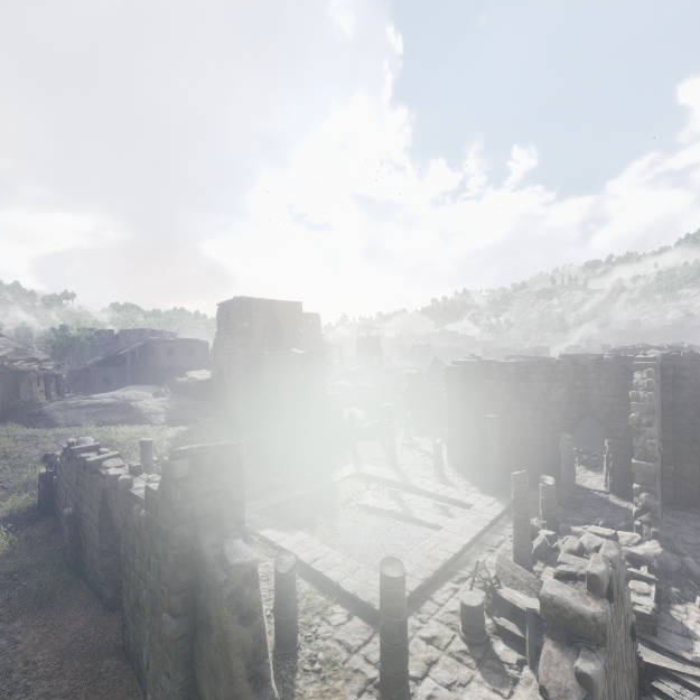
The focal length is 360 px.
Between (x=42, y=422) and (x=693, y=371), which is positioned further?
(x=42, y=422)

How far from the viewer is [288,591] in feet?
29.7

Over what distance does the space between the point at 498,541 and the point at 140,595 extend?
12187 millimetres

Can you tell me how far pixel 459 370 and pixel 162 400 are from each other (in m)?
24.4

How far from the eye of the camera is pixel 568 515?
16.0m

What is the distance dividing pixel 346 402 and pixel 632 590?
31750 mm

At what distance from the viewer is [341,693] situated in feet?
26.1

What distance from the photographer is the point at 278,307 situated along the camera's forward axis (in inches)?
1212

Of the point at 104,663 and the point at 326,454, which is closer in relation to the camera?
the point at 104,663

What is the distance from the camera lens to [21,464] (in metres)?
19.1

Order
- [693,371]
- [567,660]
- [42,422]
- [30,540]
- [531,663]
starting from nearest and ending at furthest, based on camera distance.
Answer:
1. [567,660]
2. [531,663]
3. [30,540]
4. [693,371]
5. [42,422]

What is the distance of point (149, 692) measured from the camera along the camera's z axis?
21.3 ft

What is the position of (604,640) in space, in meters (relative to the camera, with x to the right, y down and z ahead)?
(3.19, 3.65, 4.53)

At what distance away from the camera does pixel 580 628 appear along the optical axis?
184 inches

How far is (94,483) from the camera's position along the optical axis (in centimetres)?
1018

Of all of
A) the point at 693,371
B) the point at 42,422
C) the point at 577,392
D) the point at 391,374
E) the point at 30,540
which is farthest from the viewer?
the point at 391,374

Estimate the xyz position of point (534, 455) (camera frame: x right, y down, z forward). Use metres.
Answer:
(10.58, 6.07, 20.61)

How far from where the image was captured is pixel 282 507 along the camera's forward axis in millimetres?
17573

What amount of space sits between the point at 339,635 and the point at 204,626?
17.8ft

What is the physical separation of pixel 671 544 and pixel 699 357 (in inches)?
331

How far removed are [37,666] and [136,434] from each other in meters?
17.7

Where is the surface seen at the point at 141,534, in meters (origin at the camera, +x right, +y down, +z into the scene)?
(-4.46, 3.96, 7.68)

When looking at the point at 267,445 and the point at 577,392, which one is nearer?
the point at 577,392
